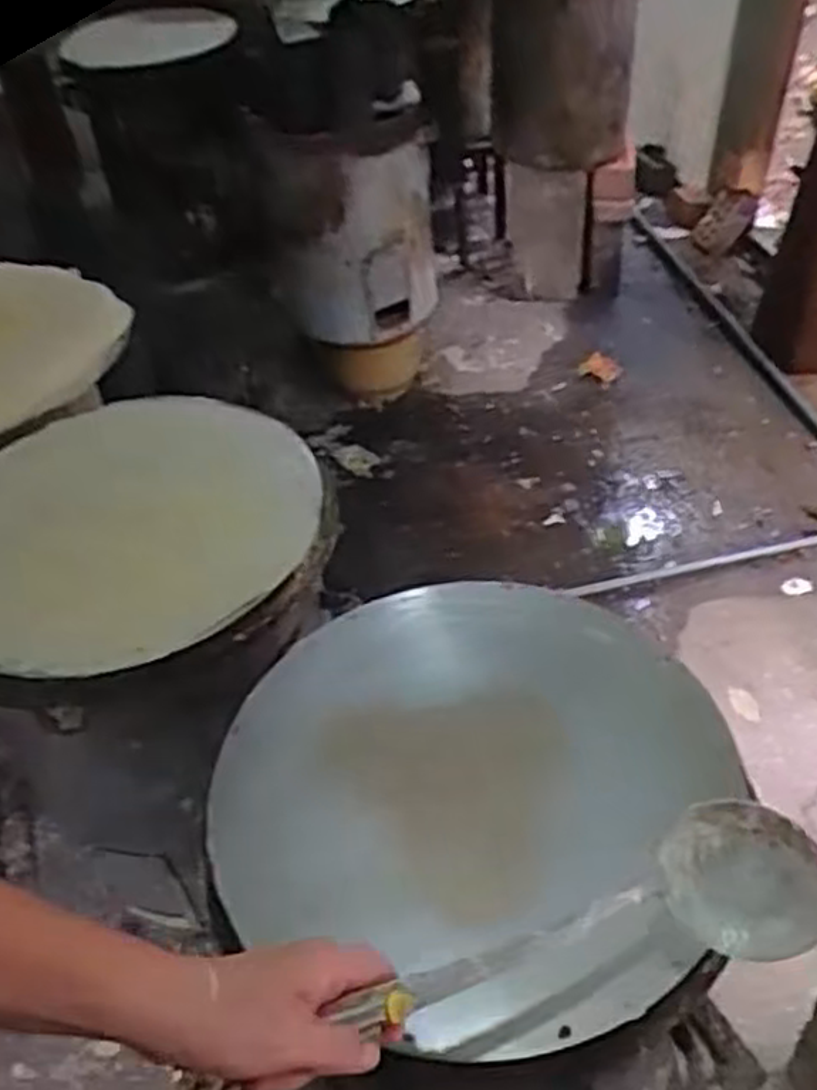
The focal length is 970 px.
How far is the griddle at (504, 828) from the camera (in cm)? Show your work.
Edge pixels: (207, 794), (755, 794)
Real span ≈ 41.6 cm
Span in the image = 755 - 207 = 548 px
Depth = focal length × real span / span in the image = 970 × 41.6 / 548 = 73.6 cm
